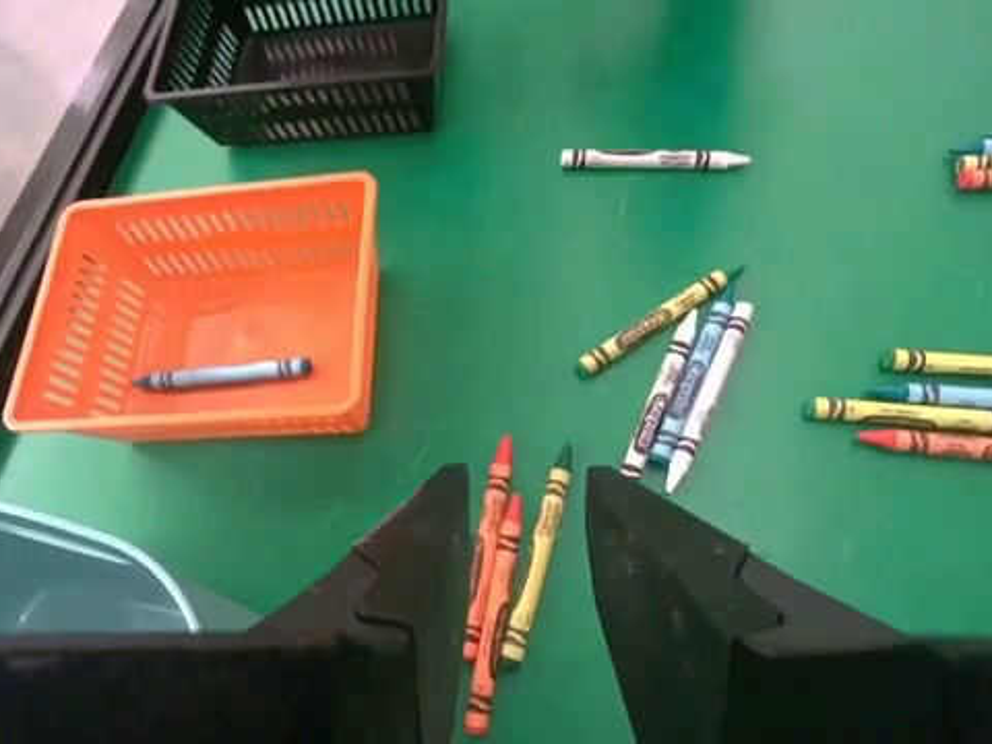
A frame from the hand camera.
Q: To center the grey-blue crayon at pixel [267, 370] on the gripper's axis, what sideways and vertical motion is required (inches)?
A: left: 4.2 inches, down: 1.9 inches
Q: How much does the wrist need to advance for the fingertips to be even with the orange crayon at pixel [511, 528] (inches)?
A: about 5.5 inches
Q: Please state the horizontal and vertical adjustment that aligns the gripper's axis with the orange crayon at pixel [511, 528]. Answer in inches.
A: right: 0.3 inches, down: 3.8 inches
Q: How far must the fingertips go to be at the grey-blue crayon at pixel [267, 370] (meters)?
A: about 0.234 meters
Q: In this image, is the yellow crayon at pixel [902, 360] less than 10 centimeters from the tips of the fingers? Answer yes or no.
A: no
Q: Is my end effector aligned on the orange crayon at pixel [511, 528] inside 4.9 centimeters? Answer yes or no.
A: no
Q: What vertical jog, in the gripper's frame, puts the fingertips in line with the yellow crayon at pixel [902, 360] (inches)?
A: down: 1.3 inches
